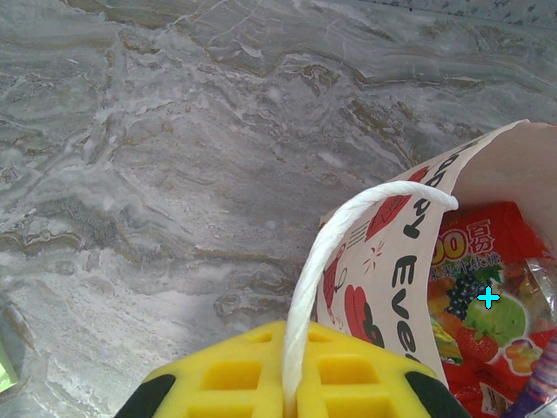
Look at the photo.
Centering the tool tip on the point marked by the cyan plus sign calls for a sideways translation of 5.7 inches to the right.
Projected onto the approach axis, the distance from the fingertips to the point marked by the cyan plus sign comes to 4.9 inches.
